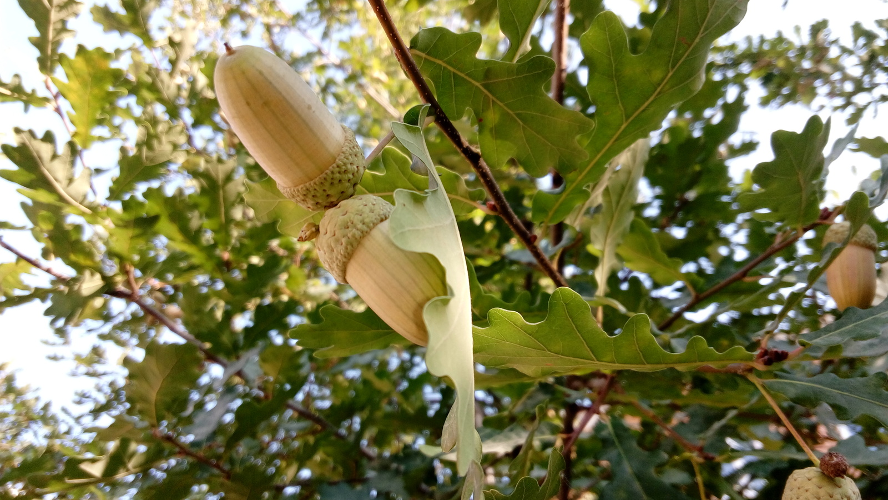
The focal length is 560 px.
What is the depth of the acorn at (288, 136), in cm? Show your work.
Edge pixels: (220, 56), (349, 197)
Real size ≈ 3.4 cm
Apparent size = sqrt((349 - 220)^2 + (197 - 56)^2) = 191 px
Depth = focal length * real size / apparent size = 560 * 3.4 / 191 = 10.0 cm
